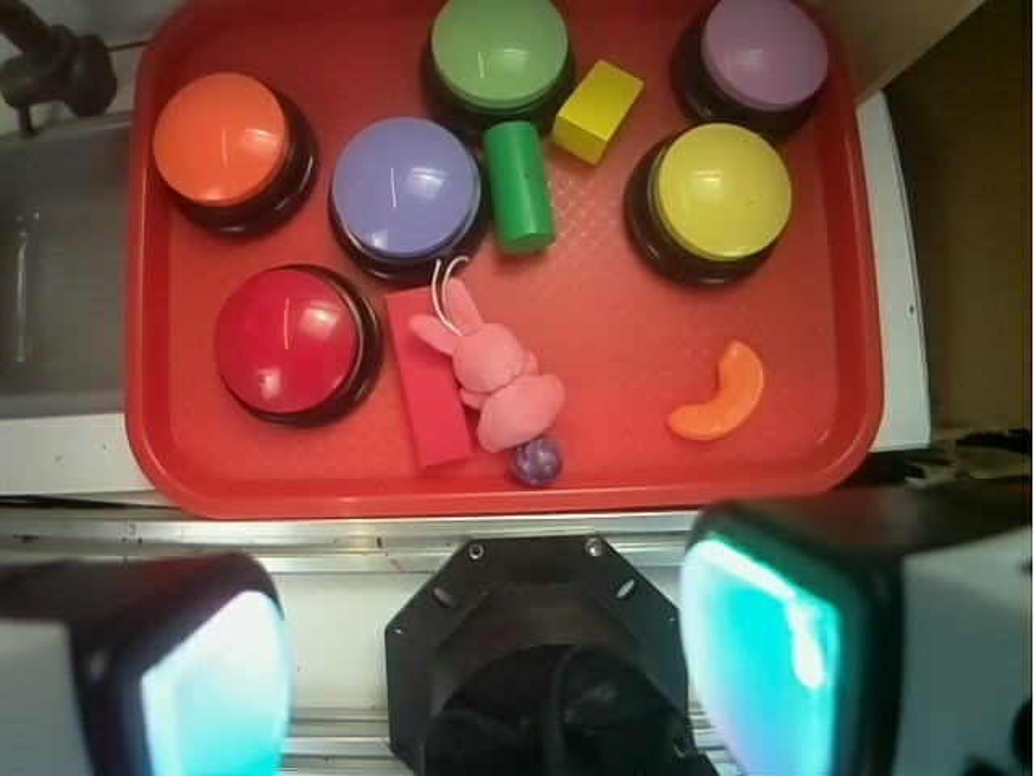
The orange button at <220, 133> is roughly 6.7 cm across.
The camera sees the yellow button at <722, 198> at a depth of 25.9 cm.
